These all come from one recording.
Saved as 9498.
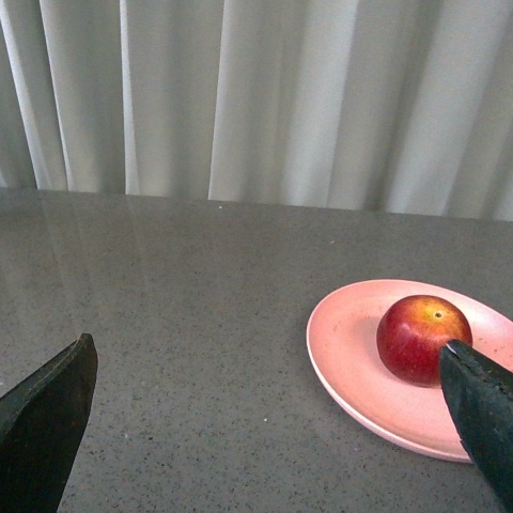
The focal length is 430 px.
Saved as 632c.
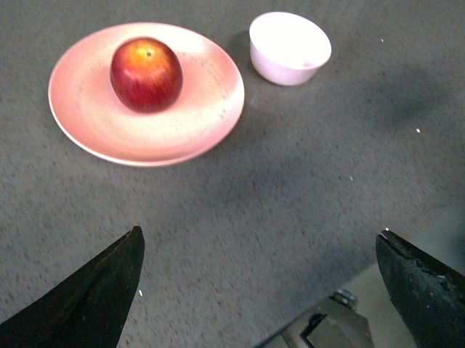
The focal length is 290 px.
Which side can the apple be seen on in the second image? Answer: left
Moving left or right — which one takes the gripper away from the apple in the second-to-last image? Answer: left
